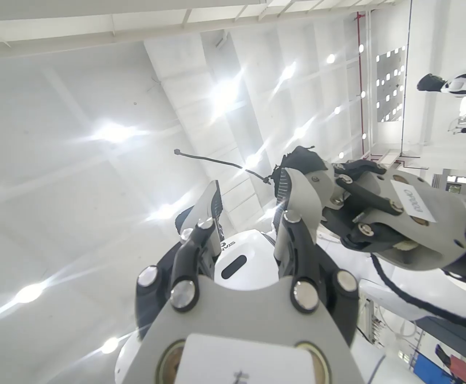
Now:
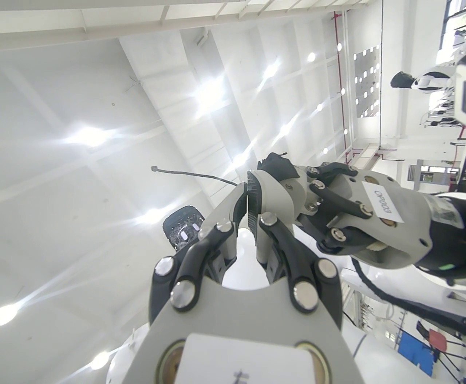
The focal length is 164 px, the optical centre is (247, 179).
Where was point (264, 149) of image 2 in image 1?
[277, 151]
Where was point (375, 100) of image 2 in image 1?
[398, 104]
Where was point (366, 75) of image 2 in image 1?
[389, 77]
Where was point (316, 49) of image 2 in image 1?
[336, 50]
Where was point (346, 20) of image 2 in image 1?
[369, 21]
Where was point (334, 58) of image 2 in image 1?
[355, 60]
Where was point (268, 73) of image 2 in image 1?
[285, 75]
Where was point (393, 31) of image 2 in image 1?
[420, 32]
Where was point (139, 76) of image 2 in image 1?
[160, 77]
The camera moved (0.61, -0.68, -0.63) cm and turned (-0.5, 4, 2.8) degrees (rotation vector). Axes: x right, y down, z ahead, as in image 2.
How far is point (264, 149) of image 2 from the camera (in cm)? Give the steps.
Same point in image 1: (277, 151)
Lens distortion: small
Corrected for the turn = (277, 151) rotated by (0.5, -4, -2.8) degrees = (264, 149)
Parallax in x = 264 − 264 = 0 px, too small to triangulate
Depth by eye ≈ 367.4 cm
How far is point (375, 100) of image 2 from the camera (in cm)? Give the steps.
Same point in image 1: (398, 104)
Lens distortion: small
Corrected for the turn = (398, 104) rotated by (0.5, -4, -2.8) degrees = (375, 100)
Parallax in x = 375 − 375 = 0 px, too small to triangulate
Depth by eye ≈ 549.7 cm
